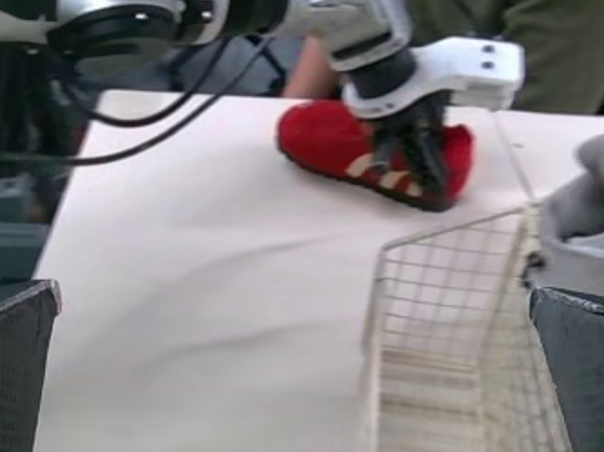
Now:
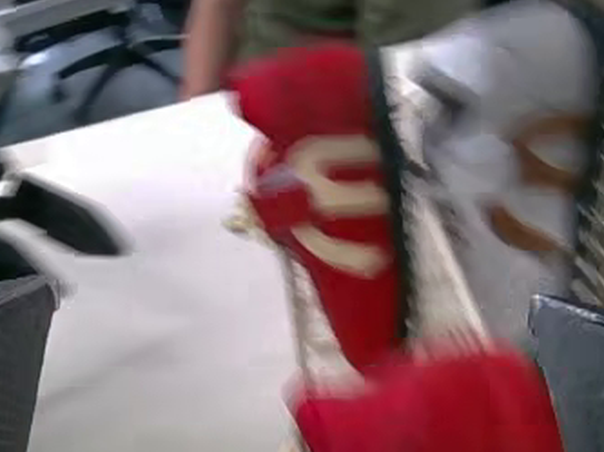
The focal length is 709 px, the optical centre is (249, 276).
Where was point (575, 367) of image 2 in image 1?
on the gripper
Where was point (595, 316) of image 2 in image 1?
on the gripper
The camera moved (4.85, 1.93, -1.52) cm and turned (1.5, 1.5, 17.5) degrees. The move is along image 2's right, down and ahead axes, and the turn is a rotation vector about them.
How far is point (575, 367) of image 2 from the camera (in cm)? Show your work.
Same point in image 1: it moves with the camera, so can't triangulate
Depth by eye ≈ 9.1 cm
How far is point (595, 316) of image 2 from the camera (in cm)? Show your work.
Same point in image 1: it moves with the camera, so can't triangulate
Depth by eye ≈ 8.6 cm
